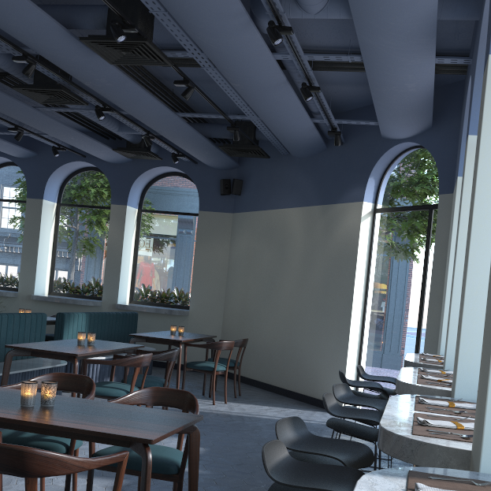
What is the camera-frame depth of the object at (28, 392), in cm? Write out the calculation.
Edges: (29, 380), (28, 407)
Physical size across the line of sight ≈ 13.3 cm
Size in the image = √((29 - 28)² + (407 - 380)²) = 27 px
Focal length ≈ 700 px
Distance = focal length × physical size / size in the image = 700 × 13.3 / 27 = 344.8 cm
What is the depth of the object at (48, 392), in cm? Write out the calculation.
Edges: (49, 380), (47, 407)
Physical size across the line of sight ≈ 13.3 cm
Size in the image = √((49 - 47)² + (407 - 380)²) = 27 px
Distance = focal length × physical size / size in the image = 700 × 13.3 / 27 = 344.8 cm
